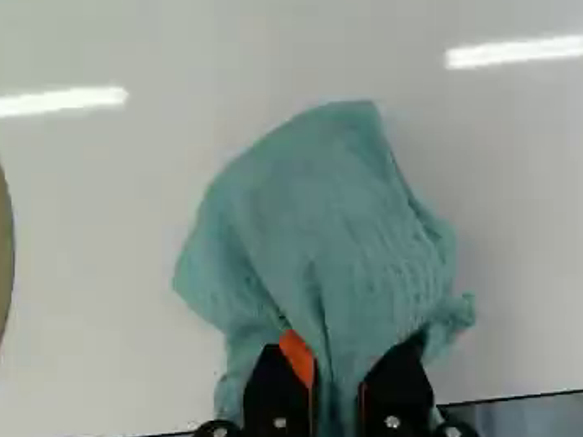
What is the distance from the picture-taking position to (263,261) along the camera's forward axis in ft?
0.504

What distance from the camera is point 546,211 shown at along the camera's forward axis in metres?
0.231

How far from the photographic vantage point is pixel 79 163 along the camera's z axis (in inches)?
10.75

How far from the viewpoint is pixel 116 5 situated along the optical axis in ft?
0.913

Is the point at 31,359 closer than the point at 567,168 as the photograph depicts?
No

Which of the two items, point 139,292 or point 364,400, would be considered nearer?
point 364,400

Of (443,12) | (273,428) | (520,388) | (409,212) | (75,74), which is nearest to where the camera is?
(273,428)

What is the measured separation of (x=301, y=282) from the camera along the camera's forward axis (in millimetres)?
144

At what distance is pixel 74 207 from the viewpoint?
0.889 ft

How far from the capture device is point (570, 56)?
0.237 m

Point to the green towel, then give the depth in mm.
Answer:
(329, 227), 151 mm

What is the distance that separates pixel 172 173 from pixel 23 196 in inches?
3.95

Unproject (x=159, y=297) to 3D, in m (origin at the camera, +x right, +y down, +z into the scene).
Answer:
(-0.085, 0.052, 0.258)

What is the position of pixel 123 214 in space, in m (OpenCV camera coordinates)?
(-0.108, -0.001, 0.266)

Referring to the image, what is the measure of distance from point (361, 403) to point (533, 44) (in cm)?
24.2

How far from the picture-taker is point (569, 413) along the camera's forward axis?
34.98 inches

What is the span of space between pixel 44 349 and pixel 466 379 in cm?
27.6

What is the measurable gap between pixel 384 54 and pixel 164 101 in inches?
5.61
